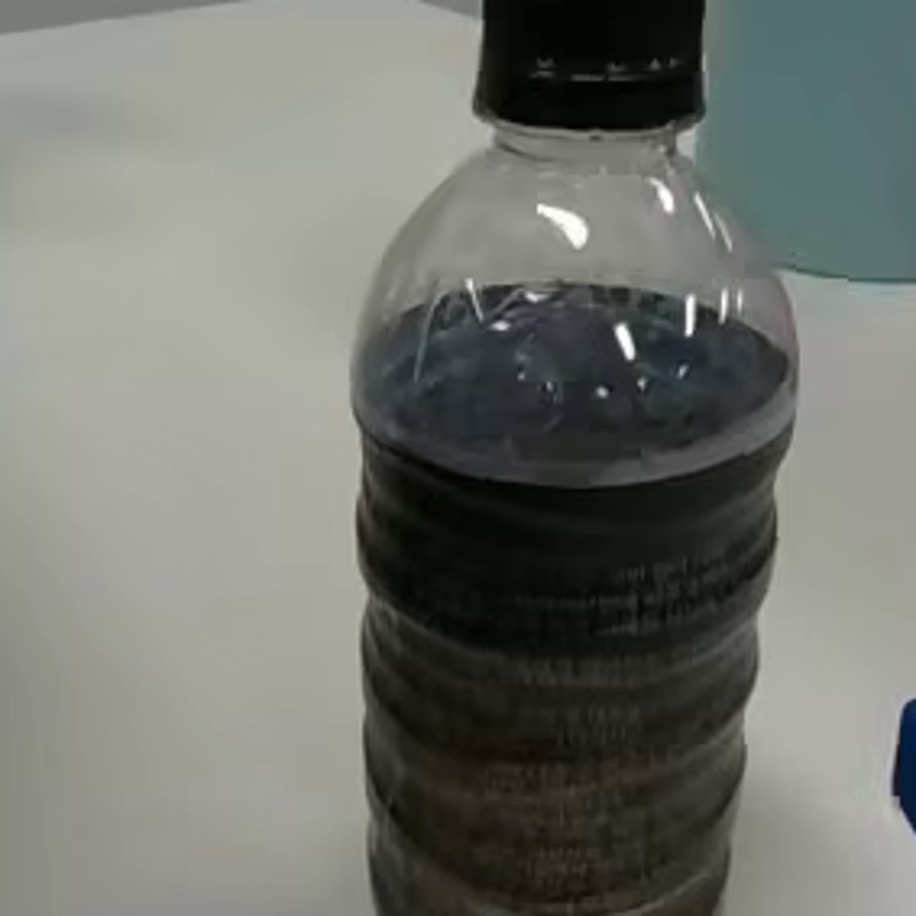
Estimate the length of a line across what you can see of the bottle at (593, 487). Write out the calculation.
Real size ≈ 6.2 cm
Opposite edges: (360, 487), (775, 487)
Apparent size = 775 - 360 = 415 px
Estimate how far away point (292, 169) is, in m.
0.67
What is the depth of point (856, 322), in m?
0.49
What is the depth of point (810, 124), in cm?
51.0
